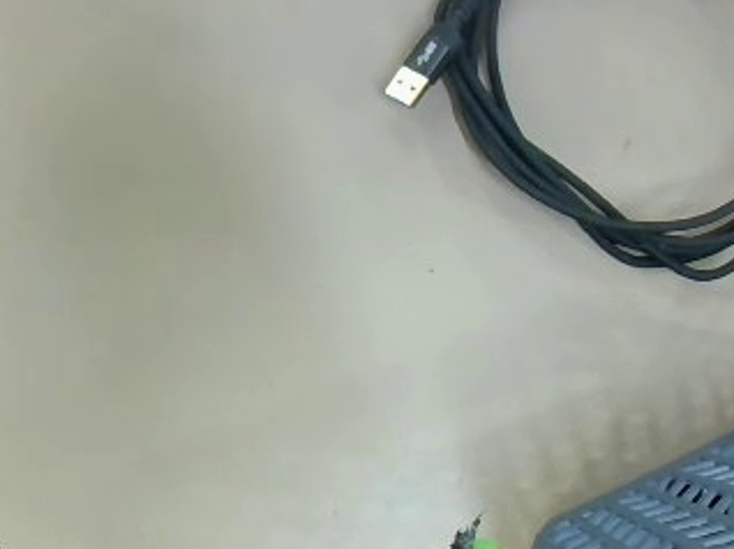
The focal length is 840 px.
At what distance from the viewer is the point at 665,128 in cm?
33.5

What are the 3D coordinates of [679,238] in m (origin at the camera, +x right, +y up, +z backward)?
(0.126, 0.015, -0.319)

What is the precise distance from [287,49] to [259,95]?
0.02 m

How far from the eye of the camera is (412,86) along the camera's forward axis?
0.30 metres

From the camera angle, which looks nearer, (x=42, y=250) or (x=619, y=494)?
(x=42, y=250)

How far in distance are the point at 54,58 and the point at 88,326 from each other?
10.5cm

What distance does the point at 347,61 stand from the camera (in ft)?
1.03

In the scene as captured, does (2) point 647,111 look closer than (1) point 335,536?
No

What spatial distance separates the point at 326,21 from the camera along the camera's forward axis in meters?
0.31

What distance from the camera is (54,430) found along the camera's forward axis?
295 mm

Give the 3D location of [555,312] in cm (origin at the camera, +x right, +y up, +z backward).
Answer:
(7.5, -1.4, -32.5)

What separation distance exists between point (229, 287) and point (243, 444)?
0.195ft

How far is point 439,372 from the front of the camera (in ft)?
1.04

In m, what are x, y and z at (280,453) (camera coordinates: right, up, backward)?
(-0.032, -0.067, -0.308)

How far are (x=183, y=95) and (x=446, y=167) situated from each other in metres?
0.10

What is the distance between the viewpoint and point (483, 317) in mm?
321

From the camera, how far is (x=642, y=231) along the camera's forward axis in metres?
0.31

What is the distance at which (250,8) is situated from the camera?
30.9cm

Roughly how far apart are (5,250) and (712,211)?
27.7cm

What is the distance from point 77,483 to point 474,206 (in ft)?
0.61
